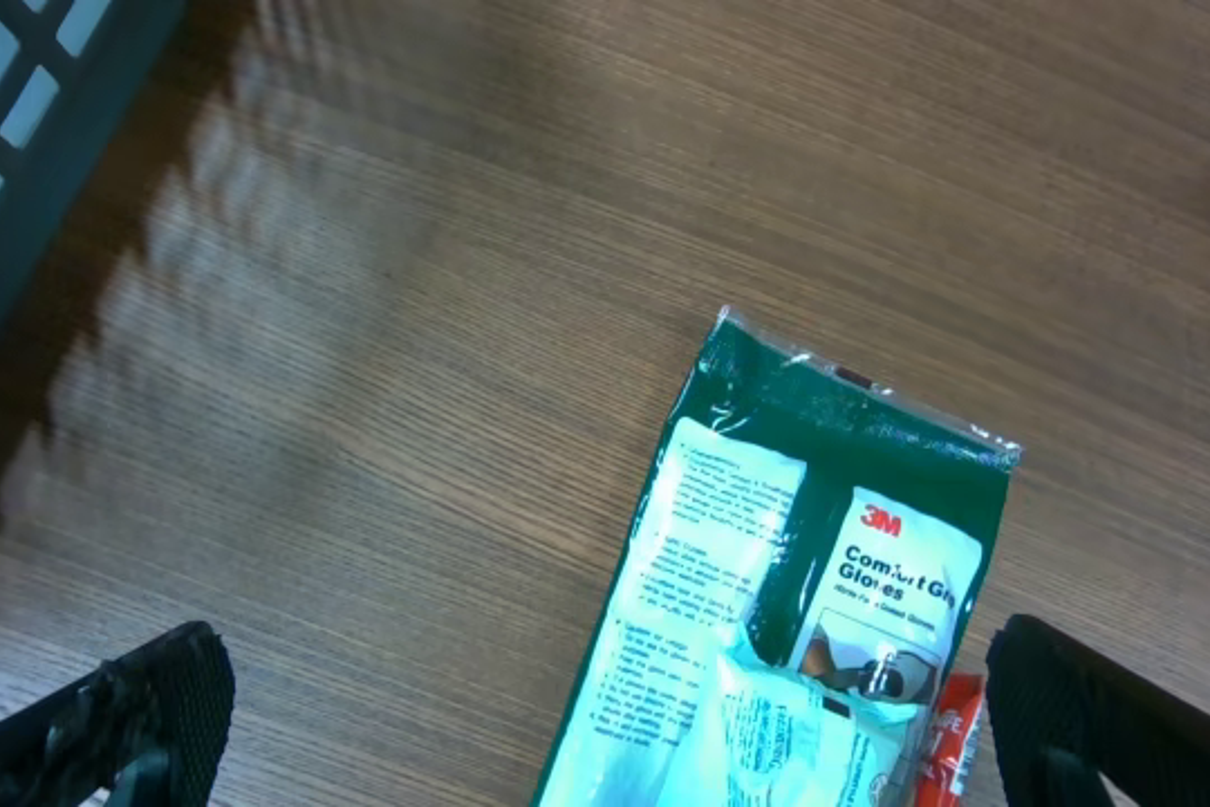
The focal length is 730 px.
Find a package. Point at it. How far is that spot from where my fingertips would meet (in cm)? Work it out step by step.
Where the fingertips would meet: pixel (605, 663), depth ≈ 9.5 cm
Package: pixel (816, 525), depth ≈ 26.9 cm
Ahead = object depth − fingertip depth = 26.9 − 9.5 = 17.4 cm
Right of the fingertips ≈ 7.6 cm
Down from the fingertips ≈ 1.1 cm
Total distance = √(ahead² + right² + down²) = √(17.4² + 7.6² + 1.1²) = 19.0 cm
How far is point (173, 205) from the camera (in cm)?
28.5
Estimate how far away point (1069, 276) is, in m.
0.313
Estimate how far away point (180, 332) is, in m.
0.276
